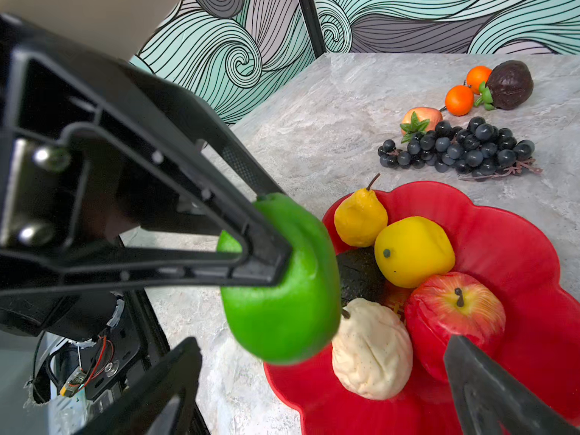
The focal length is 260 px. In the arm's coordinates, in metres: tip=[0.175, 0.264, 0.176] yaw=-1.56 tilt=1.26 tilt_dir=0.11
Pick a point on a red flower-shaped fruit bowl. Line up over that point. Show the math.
Red flower-shaped fruit bowl: at (552, 352)
Spot straight below the gripper: (319, 350)
Offset right in the picture ≈ 0.130 m
Offset up in the picture ≈ 0.025 m
Picture right, in the arm's axes = (cos(yaw), sin(yaw)) = (cos(-1.56), sin(-1.56)) = (0.011, -1.000)
Picture up, in the arm's axes = (-sin(yaw), cos(yaw)) = (1.000, 0.011)
Move = offset right × picture right + offset up × picture up = 0.130 × (0.011, -1.000) + 0.025 × (1.000, 0.011) = (0.026, -0.130) m
Goal = tip + move = (0.175, 0.264) + (0.026, -0.130) = (0.201, 0.134) m
Distance to move = √(0.026² + (-0.130)²) = 0.133 m
Lined up to begin with (within 0.02 m)? 0.133 ≥ 0.02, so no
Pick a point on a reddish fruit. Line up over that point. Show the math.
Reddish fruit: at (452, 306)
Spot straight below the gripper: (319, 350)
Offset right in the picture ≈ 0.069 m
Offset up in the picture ≈ 0.048 m
Picture right, in the arm's axes = (cos(yaw), sin(yaw)) = (cos(-1.56), sin(-1.56)) = (0.011, -1.000)
Picture up, in the arm's axes = (-sin(yaw), cos(yaw)) = (1.000, 0.011)
Move = offset right × picture right + offset up × picture up = 0.069 × (0.011, -1.000) + 0.048 × (1.000, 0.011) = (0.049, -0.068) m
Goal = tip + move = (0.175, 0.264) + (0.049, -0.068) = (0.224, 0.196) m
Distance to move = √(0.049² + (-0.068)²) = 0.084 m
Lined up to begin with (within 0.02 m)? 0.084 ≥ 0.02, so no
